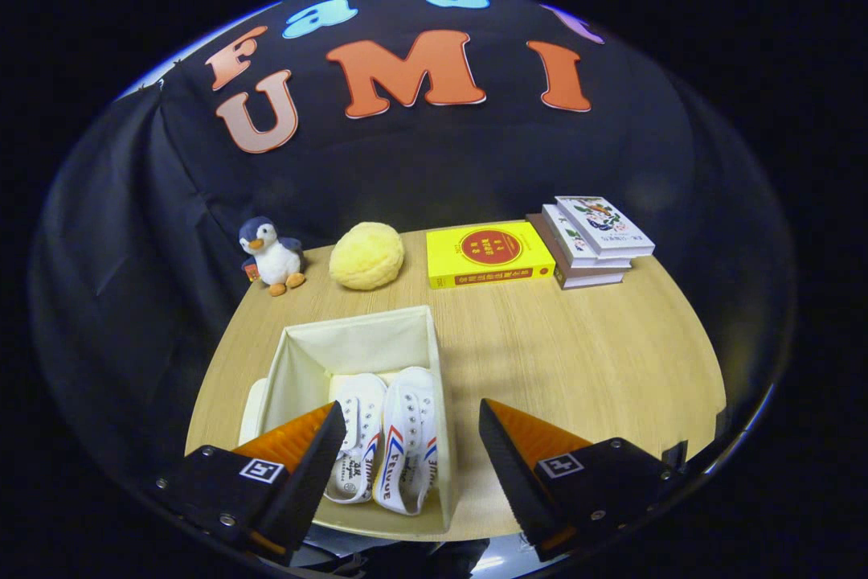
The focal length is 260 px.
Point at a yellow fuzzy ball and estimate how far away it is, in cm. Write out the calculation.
Location: (366, 256)
Edges: (330, 256), (404, 256)
Apparent size = 404 - 330 = 74 px
Physical size ≈ 15.3 cm
Distance from the camera = focal length × physical size / apparent size = 260 × 15.3 / 74 = 53.8 cm
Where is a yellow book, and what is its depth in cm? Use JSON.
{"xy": [489, 253], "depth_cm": 53.0}
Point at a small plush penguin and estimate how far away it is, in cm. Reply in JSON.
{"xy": [272, 256], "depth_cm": 58.2}
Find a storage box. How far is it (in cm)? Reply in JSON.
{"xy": [356, 342], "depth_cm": 31.9}
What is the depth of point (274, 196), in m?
0.755
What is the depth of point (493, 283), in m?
0.518
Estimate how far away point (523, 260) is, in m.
0.495
